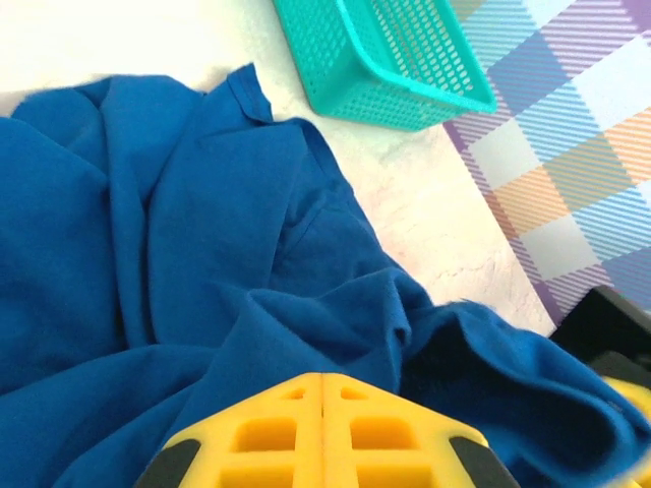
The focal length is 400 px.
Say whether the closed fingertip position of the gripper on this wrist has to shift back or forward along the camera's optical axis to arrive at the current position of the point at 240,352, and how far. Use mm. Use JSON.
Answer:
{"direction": "forward", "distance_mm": 36}

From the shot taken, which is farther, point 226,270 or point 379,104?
point 379,104

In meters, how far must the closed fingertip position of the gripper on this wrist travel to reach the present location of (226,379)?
0.05

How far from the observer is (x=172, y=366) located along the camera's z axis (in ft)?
0.69

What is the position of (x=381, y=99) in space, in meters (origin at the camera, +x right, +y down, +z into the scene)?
(0.065, -0.154, 0.418)

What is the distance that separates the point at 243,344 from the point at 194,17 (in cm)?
37.8

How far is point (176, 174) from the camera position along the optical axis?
0.885 feet

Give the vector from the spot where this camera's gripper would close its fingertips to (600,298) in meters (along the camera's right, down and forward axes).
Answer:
(0.111, -0.014, 0.065)

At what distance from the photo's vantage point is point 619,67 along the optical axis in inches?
20.79

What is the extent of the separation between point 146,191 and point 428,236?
33.8cm

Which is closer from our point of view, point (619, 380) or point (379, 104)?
point (619, 380)

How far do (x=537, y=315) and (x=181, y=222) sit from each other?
0.53 metres

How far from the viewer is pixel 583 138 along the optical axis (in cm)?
57.6

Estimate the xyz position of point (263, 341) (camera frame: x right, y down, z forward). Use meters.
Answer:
(-0.018, 0.030, 0.126)

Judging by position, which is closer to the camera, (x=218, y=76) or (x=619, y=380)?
(x=619, y=380)

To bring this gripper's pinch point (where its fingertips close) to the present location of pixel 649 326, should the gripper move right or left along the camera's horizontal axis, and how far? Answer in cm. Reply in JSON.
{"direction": "right", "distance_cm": 12.3}

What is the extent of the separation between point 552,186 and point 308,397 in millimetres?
665

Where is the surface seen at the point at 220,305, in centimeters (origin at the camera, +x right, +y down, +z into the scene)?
(-6.6, 4.0, 26.4)

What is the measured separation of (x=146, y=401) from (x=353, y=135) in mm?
366

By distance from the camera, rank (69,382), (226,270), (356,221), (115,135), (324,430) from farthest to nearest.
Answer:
(356,221) → (226,270) → (115,135) → (69,382) → (324,430)

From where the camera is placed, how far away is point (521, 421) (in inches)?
4.57

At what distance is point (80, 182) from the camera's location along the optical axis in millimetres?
216

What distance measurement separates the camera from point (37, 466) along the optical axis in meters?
0.17

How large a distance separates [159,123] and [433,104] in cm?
30.8

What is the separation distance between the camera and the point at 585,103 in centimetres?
56.3

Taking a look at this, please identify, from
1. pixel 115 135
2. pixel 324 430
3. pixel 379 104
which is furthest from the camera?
pixel 379 104

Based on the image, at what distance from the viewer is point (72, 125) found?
24.8 centimetres
